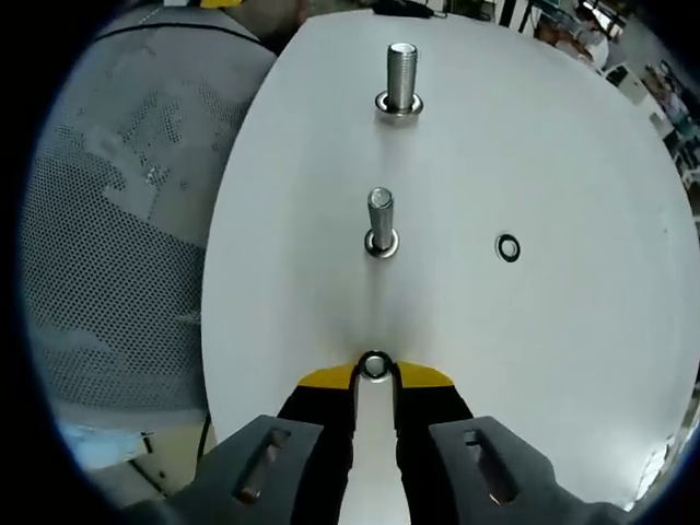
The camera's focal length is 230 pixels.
1. Need depth of the slim stud at pixel (378, 221) from the camera.
[A] 4.6 cm [B] 9.4 cm [C] 19.2 cm [D] 2.2 cm
B
2. How long would a straight line from point (481, 415) to the slim stud at pixel (378, 221) be?
[A] 26.4 cm [B] 7.0 cm [C] 51.1 cm [D] 13.6 cm
D
3. Please give distance of point (278, 100) from the washer at pixel (375, 366).
[A] 11.0 cm [B] 16.7 cm [C] 25.4 cm
C
4. If you stretched a string from point (381, 426) straight to point (430, 118), how long would it be?
[A] 13.7 cm [B] 8.1 cm [C] 23.0 cm
C
5. Estimate how far from the lens the washer at pixel (375, 366) is.
[A] 12.4 cm [B] 5.8 cm [C] 26.5 cm [D] 2.7 cm
A
6. What's the distance from my viewpoint to point (278, 100)?
[A] 18.4 cm [B] 9.4 cm
A
7. Tell me which of point (424, 102) and point (481, 415) sits nearer to the lens.
[A] point (481, 415) [B] point (424, 102)
A
